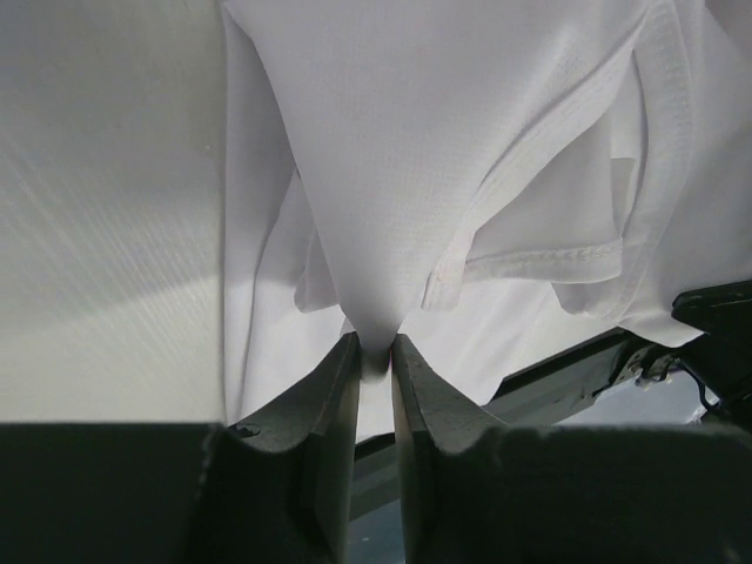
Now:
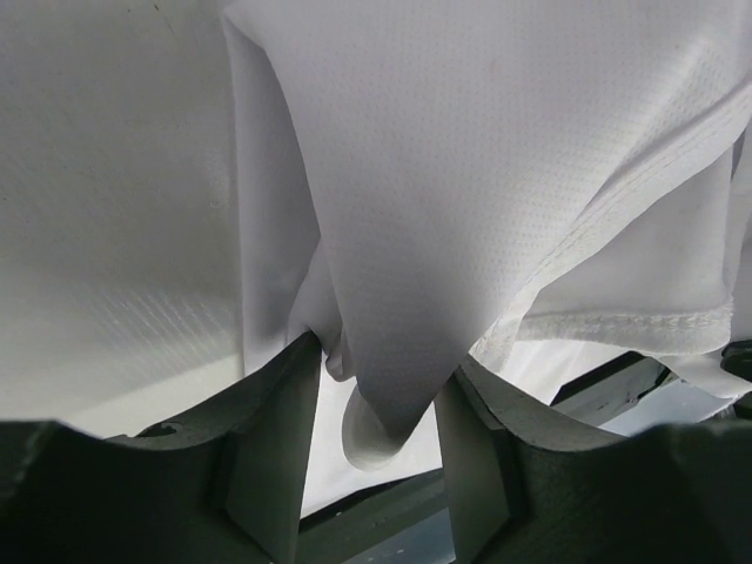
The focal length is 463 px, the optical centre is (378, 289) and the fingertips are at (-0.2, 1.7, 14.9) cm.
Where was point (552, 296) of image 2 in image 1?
[485, 242]
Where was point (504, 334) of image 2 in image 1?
[452, 272]
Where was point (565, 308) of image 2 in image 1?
[496, 251]
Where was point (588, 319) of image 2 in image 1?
[512, 258]
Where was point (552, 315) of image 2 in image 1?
[487, 258]
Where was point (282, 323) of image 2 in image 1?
[255, 264]
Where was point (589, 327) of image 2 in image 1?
[514, 265]
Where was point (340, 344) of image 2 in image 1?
[299, 280]
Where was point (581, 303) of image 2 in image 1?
[506, 246]
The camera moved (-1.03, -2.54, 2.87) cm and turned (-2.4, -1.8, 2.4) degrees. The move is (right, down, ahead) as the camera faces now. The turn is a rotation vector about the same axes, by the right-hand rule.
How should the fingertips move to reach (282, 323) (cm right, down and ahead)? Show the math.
In image 1: (255, 264)
Lens distortion: small
With the camera's turn undone = (255, 264) rotated by (2.4, 1.8, -2.4) degrees = (269, 250)
Disparity in y = 250 - 323 = -73 px
Pixels from centre = 250 - 289 = -39 px
Depth = (focal length * move down - pixels from centre * move ahead) / disparity = (463 * (-2.54) - (-39) * 2.87) / (-73) = (-1176.02 - (-111.93)) / (-73) = -1064.09 / (-73) = 14.6 cm
Right of the camera = (x - centre x) * depth / focal length = (282 - 378) * 14.6 / 463 = -3.0 cm
Down from the camera = (y - centre y) * depth / focal length = (323 - 289) * 14.6 / 463 = 1.1 cm
Offset = (right, down, depth) - fingertips = (-3.0, 1.1, 14.6) - (-0.2, 1.7, 14.9) = (-2.8, -0.6, -0.3) cm
Would the fingertips close on that exact spot? maybe
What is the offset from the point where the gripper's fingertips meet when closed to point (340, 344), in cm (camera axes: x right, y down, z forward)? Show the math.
In image 1: (299, 280)
Lens distortion: small
With the camera's turn undone = (299, 280) rotated by (2.4, 1.8, -2.4) degrees = (313, 264)
Disparity in y = 264 - 344 = -80 px
Pixels from centre = 264 - 289 = -25 px
Depth = (focal length * move down - pixels from centre * move ahead) / disparity = (463 * (-2.54) - (-25) * 2.87) / (-80) = (-1176.02 - (-71.75)) / (-80) = -1104.27 / (-80) = 13.8 cm
Right of the camera = (x - centre x) * depth / focal length = (340 - 378) * 13.8 / 463 = -1.1 cm
Down from the camera = (y - centre y) * depth / focal length = (344 - 289) * 13.8 / 463 = 1.6 cm
Offset = (right, down, depth) - fingertips = (-1.1, 1.6, 13.8) - (-0.2, 1.7, 14.9) = (-0.9, -0.1, -1.1) cm
Would the fingertips close on that exact spot? yes
